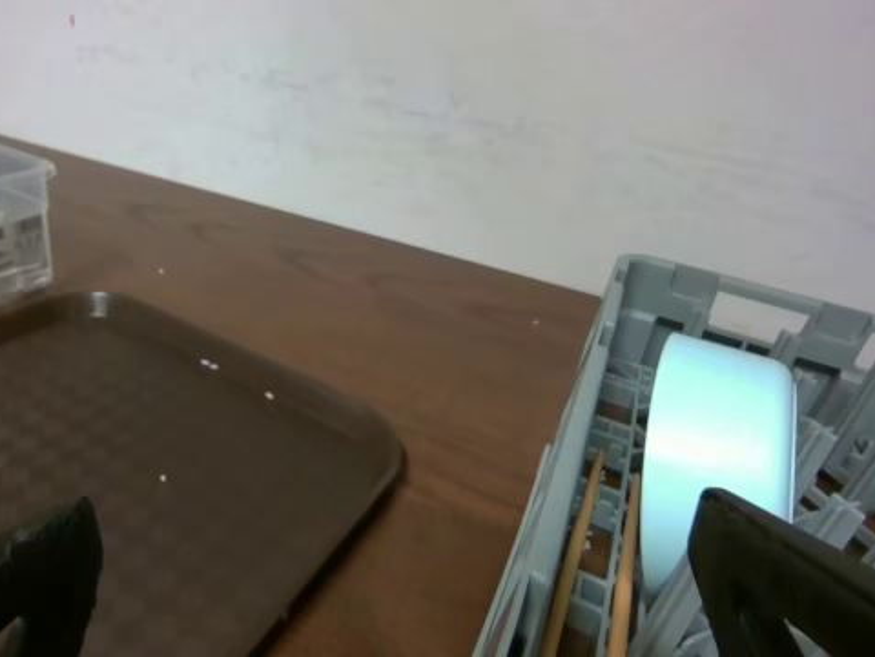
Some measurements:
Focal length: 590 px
### Would you need to slide right to line up with the thin wooden chopstick at 624,584?
A: Yes
B: No
A

### Does the end effector need a leftward or rightward shift to align with the white bowl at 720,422?
A: left
B: right
B

### Give the vertical distance between the gripper's pointing direction and the thin wooden chopstick at 624,584 in the hand-mounted camera view.
A: 0.15 m up
B: 0.15 m down
B

### I need the approach-axis distance from the fingertips to the thin wooden chopstick at 624,584.
A: 0.13 m
B: 0.09 m
A

